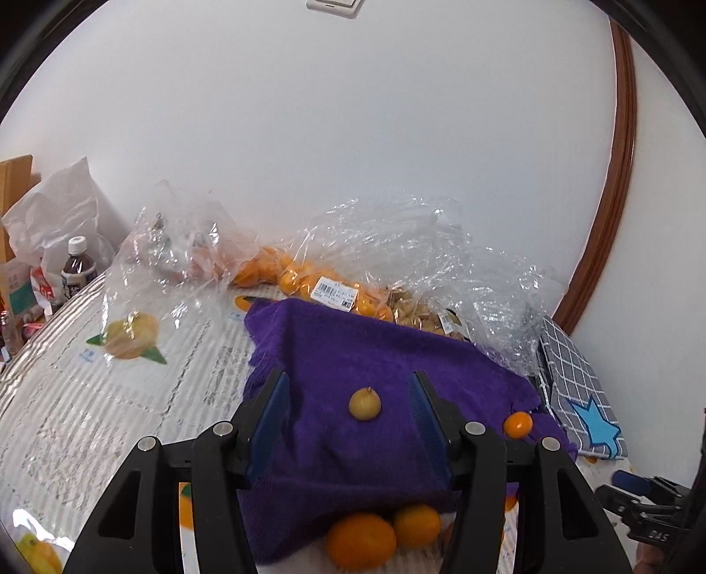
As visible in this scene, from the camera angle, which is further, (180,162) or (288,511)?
(180,162)

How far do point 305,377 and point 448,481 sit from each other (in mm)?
193

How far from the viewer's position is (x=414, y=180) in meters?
0.42

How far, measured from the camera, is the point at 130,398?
147 mm

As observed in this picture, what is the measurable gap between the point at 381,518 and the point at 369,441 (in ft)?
0.25

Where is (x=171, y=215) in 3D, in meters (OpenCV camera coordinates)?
(-0.210, -0.106, 0.258)

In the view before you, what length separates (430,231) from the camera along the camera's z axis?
1.333 feet

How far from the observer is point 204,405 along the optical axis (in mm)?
177

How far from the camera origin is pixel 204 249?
0.27m

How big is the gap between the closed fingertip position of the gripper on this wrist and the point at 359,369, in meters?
0.15

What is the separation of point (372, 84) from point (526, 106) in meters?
0.33

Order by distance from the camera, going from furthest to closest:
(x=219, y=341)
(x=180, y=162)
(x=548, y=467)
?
(x=180, y=162), (x=219, y=341), (x=548, y=467)

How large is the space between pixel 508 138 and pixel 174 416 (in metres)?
0.65

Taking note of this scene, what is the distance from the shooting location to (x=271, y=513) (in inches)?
4.18

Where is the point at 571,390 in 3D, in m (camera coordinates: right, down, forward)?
(0.397, 0.153, 0.347)

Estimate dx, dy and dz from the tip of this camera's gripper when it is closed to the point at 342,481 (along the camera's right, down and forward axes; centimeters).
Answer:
(-0.5, 8.6, 2.9)

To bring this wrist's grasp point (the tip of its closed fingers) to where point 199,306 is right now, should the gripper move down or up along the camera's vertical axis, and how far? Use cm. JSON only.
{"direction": "up", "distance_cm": 3.4}

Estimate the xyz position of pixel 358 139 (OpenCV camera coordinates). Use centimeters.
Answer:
(1.3, -26.7, 38.0)

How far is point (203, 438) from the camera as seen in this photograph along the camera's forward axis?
6.7 cm

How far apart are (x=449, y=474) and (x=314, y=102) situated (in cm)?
47.0

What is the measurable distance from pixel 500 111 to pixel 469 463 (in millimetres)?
579

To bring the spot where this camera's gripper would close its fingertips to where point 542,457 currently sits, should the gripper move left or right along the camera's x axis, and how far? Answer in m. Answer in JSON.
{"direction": "right", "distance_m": 0.057}

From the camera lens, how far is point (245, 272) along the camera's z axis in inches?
13.21

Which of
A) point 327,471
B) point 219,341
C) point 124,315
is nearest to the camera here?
point 327,471

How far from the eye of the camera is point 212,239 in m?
0.23

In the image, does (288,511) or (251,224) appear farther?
(251,224)

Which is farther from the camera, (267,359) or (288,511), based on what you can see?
(267,359)
